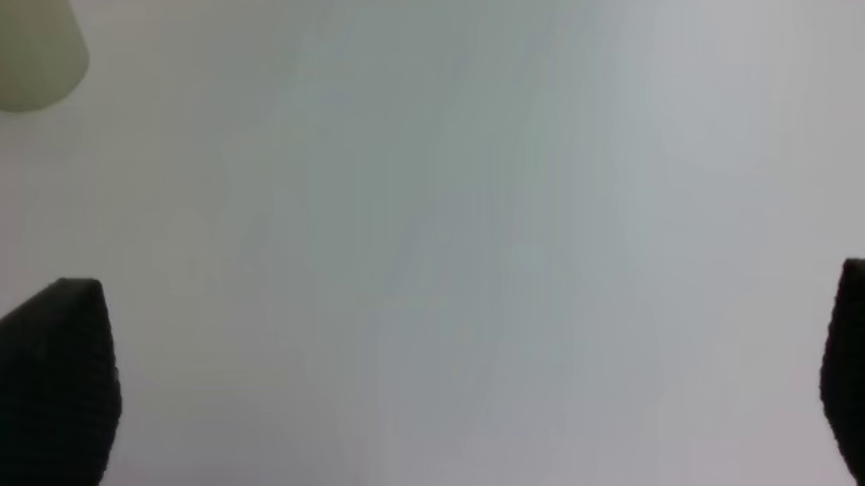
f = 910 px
Prompt: For the pale green cup, what's the left/right correction for the gripper (meters)? Roughly is fine. Tell me briefly.
Response: Looks like 0.18 m to the left.

Prompt: If I'm looking through this camera, how far away is the pale green cup (meters)? Roughly is fine. Tell me briefly.
Response: Somewhere near 0.41 m.

